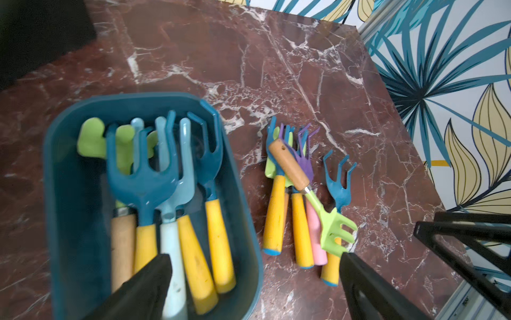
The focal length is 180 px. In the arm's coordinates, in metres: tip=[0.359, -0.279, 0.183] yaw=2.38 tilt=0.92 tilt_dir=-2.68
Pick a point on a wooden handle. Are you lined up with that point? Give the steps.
Wooden handle: pixel (281, 154)
Going straight down, the gripper lands at: (208, 246)
Error right in the picture ≈ 0.088 m
Error up in the picture ≈ 0.114 m
Picture right, in the arm's axes = (cos(yaw), sin(yaw)) = (cos(2.38), sin(2.38)) = (-0.724, 0.690)
Picture up, in the arm's axes = (-sin(yaw), cos(yaw)) = (-0.690, -0.724)
Move = error right × picture right + error up × picture up = 0.088 × (-0.724, 0.690) + 0.114 × (-0.690, -0.724) = (-0.142, -0.022) m
Target = tip + move = (0.359, -0.279) + (-0.142, -0.022) = (0.217, -0.301) m
Distance to move = √((-0.142)² + (-0.022)²) = 0.144 m
Lined up (within 0.02 m)? 0.144 ≥ 0.02, so no
